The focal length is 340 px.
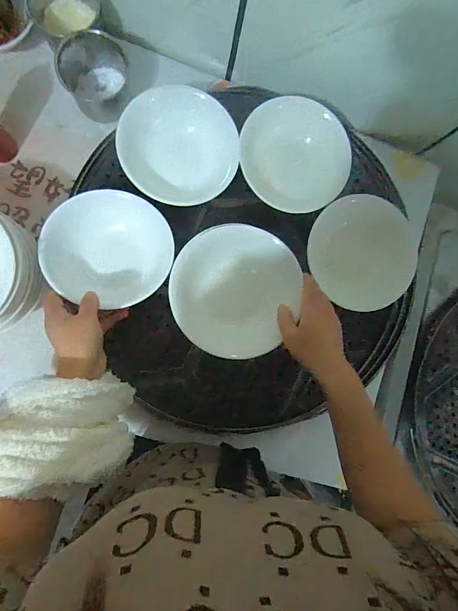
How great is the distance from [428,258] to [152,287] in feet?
1.638

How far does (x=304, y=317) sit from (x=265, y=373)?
0.141 metres

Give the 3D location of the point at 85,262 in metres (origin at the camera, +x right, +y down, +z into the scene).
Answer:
(-0.196, -0.058, 0.467)

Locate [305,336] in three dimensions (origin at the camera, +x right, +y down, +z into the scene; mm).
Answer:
(96, 39, 431)

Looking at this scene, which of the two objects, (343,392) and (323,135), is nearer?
(343,392)

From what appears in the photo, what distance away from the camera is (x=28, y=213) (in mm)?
537

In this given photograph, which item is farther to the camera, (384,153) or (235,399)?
(384,153)

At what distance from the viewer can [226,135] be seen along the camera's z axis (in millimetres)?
494

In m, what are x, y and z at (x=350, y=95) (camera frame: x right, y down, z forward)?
(0.218, -0.377, 0.617)

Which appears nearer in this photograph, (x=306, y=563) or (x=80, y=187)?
(x=306, y=563)

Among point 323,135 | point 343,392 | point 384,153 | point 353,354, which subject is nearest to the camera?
point 343,392

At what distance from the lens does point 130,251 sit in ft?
1.590

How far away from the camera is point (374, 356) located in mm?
576

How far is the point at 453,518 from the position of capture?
59.1cm

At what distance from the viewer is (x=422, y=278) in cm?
61.5

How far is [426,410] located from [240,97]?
2.053 ft

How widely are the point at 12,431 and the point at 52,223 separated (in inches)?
10.38

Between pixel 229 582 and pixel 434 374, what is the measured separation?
0.561 m

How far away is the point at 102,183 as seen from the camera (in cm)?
51.6

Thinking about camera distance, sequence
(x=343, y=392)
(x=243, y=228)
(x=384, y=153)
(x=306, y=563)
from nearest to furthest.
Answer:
(x=306, y=563), (x=343, y=392), (x=243, y=228), (x=384, y=153)

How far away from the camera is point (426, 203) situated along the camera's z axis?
0.611 metres

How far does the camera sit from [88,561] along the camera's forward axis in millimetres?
189

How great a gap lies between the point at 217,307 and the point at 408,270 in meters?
0.301
